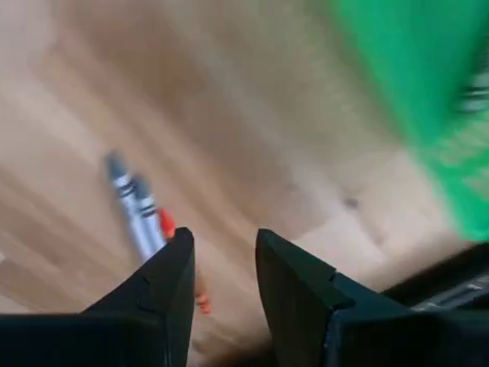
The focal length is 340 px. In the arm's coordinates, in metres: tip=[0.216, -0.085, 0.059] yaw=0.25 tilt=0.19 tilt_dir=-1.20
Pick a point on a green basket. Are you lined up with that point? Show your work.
Green basket: pixel (416, 37)
Where the gripper would land: (215, 147)
Error right in the image ≈ 0.089 m
Error up in the image ≈ 0.052 m
Image right, in the arm's axes = (cos(yaw), sin(yaw)) = (cos(0.25), sin(0.25)) = (0.969, 0.247)
Image up, in the arm's axes = (-sin(yaw), cos(yaw)) = (-0.247, 0.969)
Move = error right × image right + error up × image up = 0.089 × (0.969, 0.247) + 0.052 × (-0.247, 0.969) = (0.073, 0.072) m
Target = tip + move = (0.216, -0.085) + (0.073, 0.072) = (0.289, -0.013) m
Distance to move = √(0.073² + 0.072²) = 0.103 m
Lined up (within 0.02 m)? 0.103 ≥ 0.02, so no
